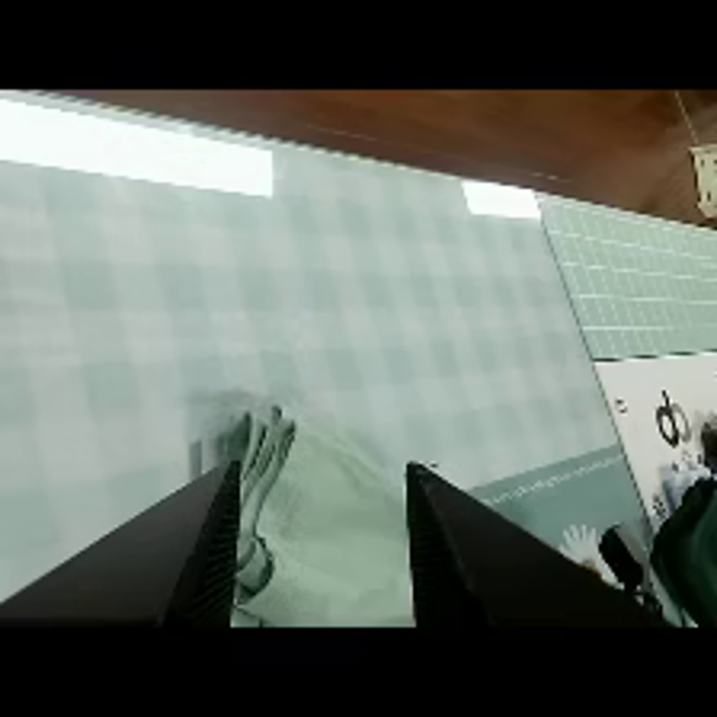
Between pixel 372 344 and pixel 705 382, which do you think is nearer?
pixel 372 344

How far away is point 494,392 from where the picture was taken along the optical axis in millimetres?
847

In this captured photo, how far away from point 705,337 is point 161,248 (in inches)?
42.86

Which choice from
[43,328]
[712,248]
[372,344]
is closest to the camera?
[43,328]

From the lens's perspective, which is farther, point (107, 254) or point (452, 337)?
point (452, 337)

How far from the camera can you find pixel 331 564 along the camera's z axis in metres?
0.61

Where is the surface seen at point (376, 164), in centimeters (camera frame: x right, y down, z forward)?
(4.6, -22.5, 83.8)

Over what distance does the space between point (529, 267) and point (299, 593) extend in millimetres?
587

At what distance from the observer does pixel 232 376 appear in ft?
1.99

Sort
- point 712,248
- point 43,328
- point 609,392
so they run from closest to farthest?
point 43,328, point 609,392, point 712,248

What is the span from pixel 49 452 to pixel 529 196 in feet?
2.58

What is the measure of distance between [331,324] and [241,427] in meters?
0.15

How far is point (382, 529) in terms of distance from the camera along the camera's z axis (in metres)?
0.66

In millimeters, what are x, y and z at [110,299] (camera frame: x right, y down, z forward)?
(-161, -52, 553)

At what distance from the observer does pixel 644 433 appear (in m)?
1.06

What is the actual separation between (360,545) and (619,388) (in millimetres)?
573

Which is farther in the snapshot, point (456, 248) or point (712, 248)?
point (712, 248)

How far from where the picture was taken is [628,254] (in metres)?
1.24

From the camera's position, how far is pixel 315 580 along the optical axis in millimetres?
594

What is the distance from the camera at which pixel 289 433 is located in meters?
0.62

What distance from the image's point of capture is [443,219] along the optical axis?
89.5 centimetres

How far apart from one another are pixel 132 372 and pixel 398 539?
274mm

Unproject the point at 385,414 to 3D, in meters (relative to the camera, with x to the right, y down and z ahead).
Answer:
(0.048, 0.040, 0.714)
